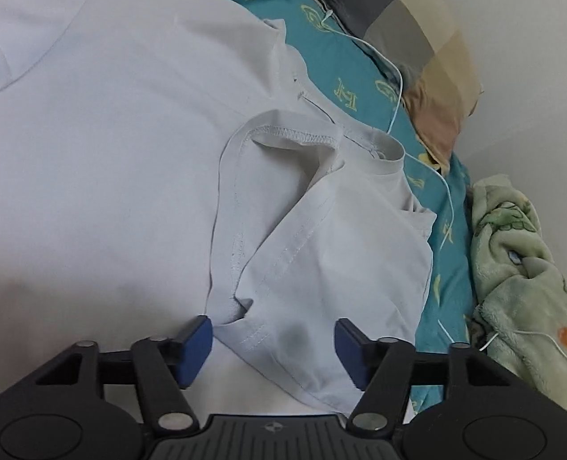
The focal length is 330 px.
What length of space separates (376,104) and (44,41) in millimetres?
488

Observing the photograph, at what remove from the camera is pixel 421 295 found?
0.278m

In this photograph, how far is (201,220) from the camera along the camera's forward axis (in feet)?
0.562

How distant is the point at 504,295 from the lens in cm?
52.3

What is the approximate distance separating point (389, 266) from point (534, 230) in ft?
2.123

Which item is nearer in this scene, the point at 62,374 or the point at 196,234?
the point at 62,374

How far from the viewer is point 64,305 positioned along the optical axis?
0.110m

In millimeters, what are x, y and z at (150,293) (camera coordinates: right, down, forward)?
(-59, 28, 140)

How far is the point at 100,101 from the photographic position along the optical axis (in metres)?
0.146

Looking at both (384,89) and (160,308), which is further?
(384,89)

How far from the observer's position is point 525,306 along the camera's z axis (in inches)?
17.84

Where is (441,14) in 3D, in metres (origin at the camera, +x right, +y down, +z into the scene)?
(0.405, -0.558, 0.658)

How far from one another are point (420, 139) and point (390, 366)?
0.703 meters

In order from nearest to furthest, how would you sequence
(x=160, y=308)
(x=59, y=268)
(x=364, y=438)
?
1. (x=364, y=438)
2. (x=59, y=268)
3. (x=160, y=308)

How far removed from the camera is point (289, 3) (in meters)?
0.427

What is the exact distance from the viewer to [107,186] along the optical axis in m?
0.136

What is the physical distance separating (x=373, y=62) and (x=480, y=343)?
0.571 meters
